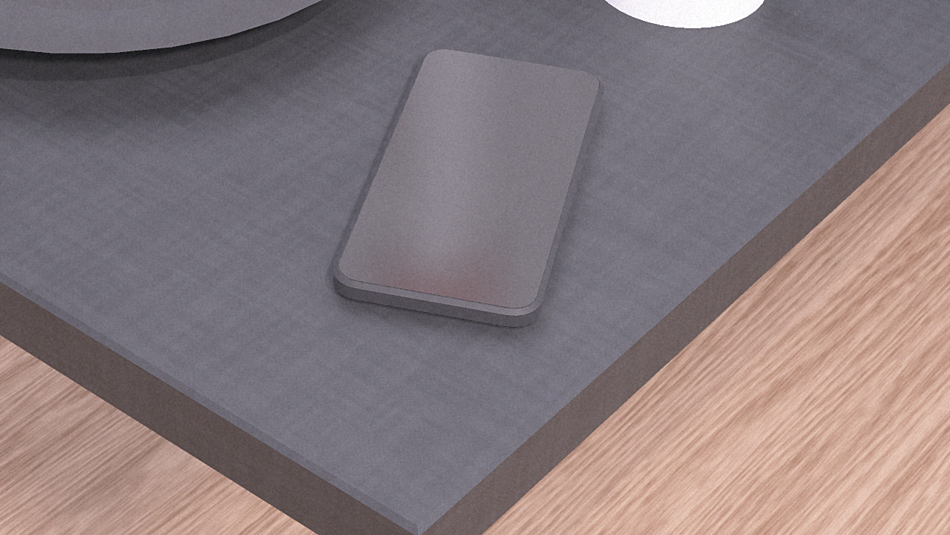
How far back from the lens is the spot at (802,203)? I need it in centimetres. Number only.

77.3

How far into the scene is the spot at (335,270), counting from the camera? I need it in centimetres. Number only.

70.6

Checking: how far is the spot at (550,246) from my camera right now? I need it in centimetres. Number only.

72.1

